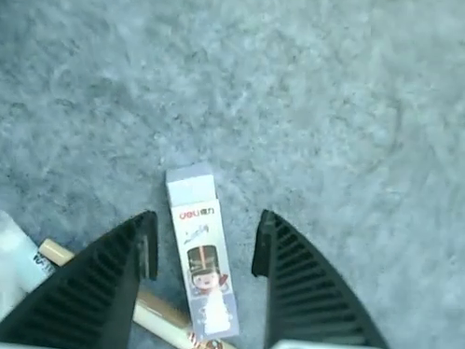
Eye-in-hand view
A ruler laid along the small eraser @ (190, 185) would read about six centimetres.
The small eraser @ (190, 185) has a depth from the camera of fourteen centimetres.
